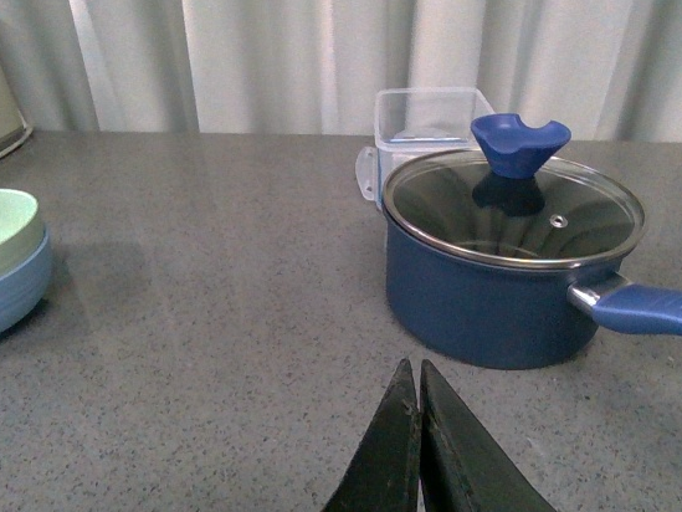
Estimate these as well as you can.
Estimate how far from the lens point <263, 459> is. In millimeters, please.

266mm

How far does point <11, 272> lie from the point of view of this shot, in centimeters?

32.7cm

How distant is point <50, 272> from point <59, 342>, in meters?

0.056m

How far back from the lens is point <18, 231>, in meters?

0.329m

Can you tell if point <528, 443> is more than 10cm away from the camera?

Yes

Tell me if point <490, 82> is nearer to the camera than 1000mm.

Yes

